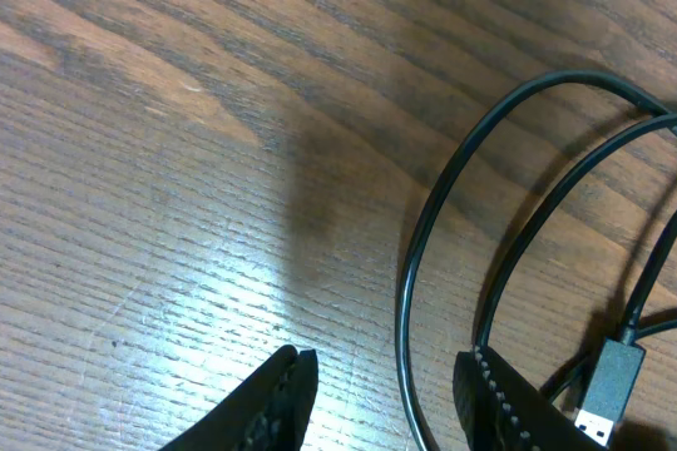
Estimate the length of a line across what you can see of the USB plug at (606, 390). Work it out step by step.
Physical size ≈ 1.5 cm
Edges: (587, 383), (627, 399)
Size in pixels = sqrt((627 - 587)^2 + (399 - 383)^2) = 43 px
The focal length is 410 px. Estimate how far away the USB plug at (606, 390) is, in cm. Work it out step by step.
Depth = focal length * physical size / size in pixels = 410 * 1.5 / 43 = 14.3 cm
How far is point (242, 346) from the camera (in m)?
0.13
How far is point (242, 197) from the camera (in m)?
0.13
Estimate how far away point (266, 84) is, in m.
0.12
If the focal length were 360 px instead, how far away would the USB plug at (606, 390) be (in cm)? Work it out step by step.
Depth = focal length * physical size / size in pixels = 360 * 1.5 / 43 = 12.6 cm
